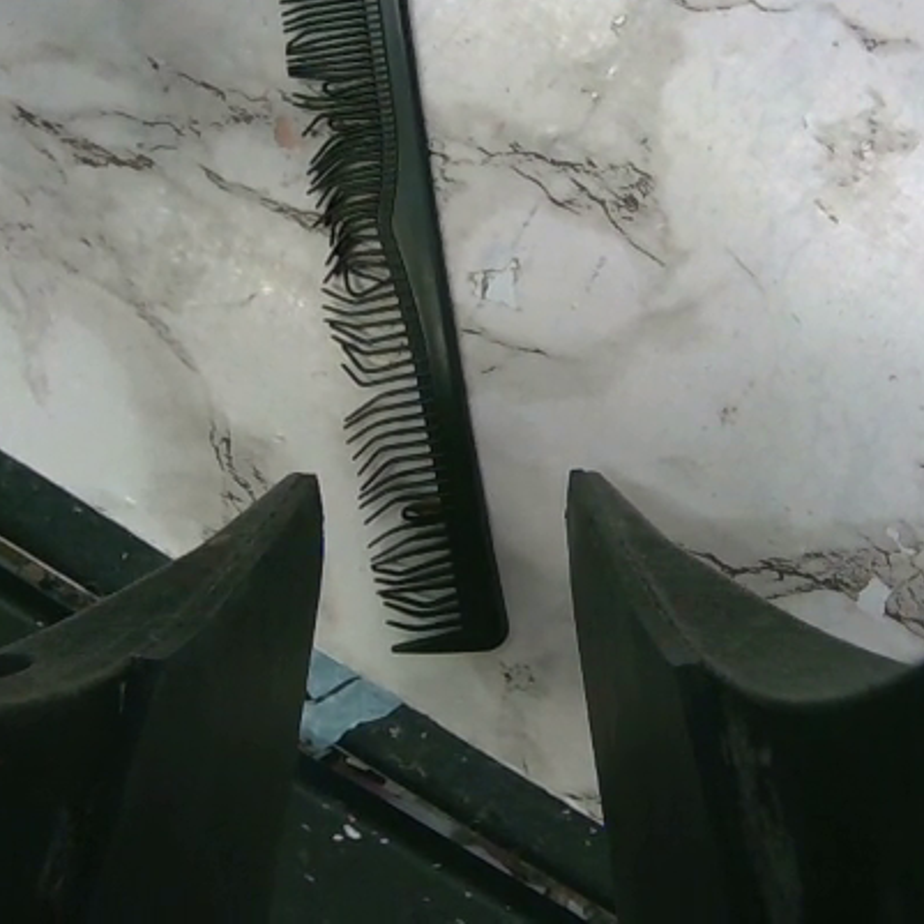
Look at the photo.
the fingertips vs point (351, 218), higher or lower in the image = lower
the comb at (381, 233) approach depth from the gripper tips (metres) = 0.05
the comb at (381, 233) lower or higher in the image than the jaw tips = higher
